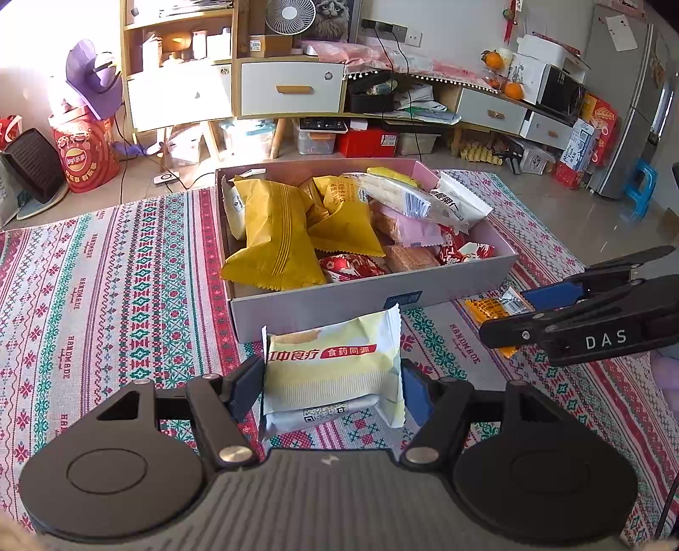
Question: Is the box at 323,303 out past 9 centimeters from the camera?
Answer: yes

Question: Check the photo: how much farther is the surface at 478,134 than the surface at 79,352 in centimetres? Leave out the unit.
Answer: 119.4

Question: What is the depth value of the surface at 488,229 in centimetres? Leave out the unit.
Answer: 28.6

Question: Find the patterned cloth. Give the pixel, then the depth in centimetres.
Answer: 106,297, 23.1 centimeters

